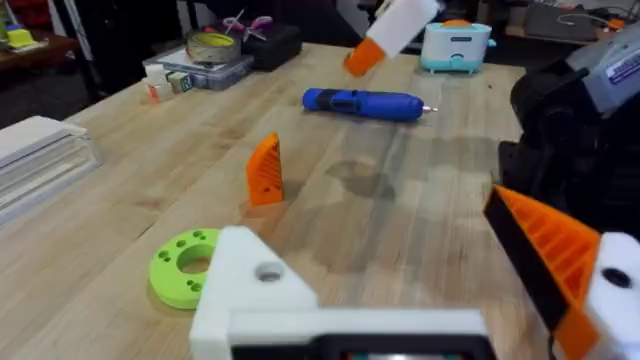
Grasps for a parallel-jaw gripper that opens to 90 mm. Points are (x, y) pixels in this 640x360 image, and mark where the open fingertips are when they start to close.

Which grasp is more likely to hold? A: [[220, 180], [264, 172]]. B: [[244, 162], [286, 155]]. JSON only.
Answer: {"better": "B", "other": "finger_hits_object"}

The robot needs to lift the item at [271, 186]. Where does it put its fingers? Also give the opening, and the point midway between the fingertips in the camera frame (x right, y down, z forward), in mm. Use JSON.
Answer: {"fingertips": [[232, 166], [297, 153]], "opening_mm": 76, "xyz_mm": [-59, -27, 418]}

